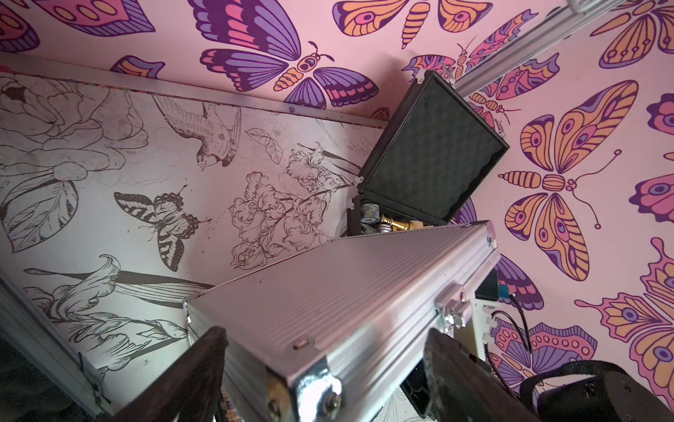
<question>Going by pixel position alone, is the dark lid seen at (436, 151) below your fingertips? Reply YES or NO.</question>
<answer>NO.</answer>
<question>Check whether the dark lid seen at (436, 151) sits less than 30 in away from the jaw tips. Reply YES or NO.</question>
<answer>YES.</answer>
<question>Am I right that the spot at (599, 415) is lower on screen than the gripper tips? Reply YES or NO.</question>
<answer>YES.</answer>
